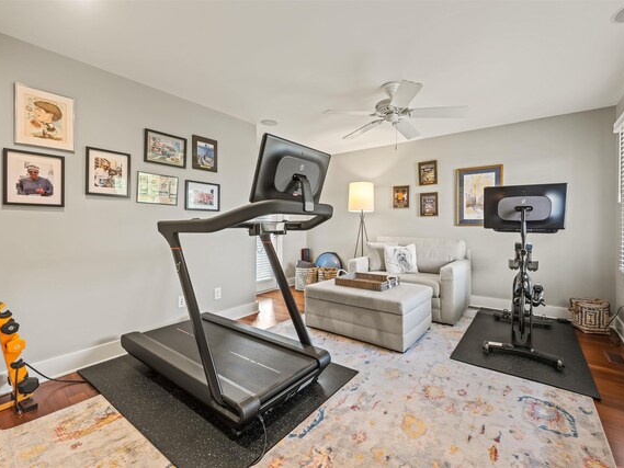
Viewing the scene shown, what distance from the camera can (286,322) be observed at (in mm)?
3471

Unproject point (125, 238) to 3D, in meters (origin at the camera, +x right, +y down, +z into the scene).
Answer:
(-1.67, 0.04, 2.75)

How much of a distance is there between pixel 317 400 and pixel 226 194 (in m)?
2.53

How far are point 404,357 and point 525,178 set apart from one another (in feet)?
9.35

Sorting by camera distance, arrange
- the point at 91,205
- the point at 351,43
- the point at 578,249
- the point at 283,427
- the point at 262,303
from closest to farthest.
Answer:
the point at 283,427, the point at 351,43, the point at 91,205, the point at 578,249, the point at 262,303

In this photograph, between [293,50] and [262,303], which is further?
[262,303]

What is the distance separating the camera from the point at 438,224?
4280 mm

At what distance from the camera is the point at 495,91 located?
2.77 meters

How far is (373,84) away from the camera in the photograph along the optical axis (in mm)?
2686

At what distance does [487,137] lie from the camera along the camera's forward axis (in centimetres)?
383

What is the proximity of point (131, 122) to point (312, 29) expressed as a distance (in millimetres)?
1869

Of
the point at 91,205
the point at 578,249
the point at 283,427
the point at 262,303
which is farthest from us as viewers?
the point at 262,303

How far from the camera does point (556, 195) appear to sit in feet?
7.82

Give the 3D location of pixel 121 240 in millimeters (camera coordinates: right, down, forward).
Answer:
(-1695, 60, 2722)

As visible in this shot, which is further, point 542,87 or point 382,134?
point 382,134

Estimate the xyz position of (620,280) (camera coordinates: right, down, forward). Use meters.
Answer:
(3.24, 0.48, 2.89)

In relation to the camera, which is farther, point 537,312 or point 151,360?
point 537,312

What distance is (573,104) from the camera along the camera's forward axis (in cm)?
303

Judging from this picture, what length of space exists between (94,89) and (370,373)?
10.6 feet

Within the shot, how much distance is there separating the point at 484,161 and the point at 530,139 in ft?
1.82

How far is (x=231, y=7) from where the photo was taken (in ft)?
5.95

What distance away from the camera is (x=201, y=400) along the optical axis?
5.82 ft

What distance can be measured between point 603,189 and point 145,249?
16.2 ft
